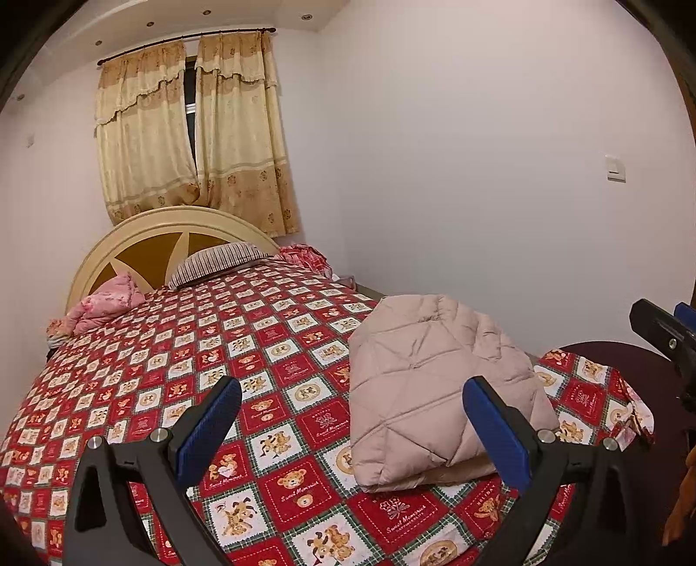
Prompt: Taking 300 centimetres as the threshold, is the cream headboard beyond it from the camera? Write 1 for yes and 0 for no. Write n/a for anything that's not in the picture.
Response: 0

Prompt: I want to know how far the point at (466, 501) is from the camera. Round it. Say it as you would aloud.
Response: Twenty-three centimetres

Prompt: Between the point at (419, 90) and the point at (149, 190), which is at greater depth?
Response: The point at (149, 190)

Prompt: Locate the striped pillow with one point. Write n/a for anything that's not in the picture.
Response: (218, 261)

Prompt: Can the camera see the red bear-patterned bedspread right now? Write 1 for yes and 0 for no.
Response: 1

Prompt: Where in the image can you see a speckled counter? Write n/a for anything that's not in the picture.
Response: n/a

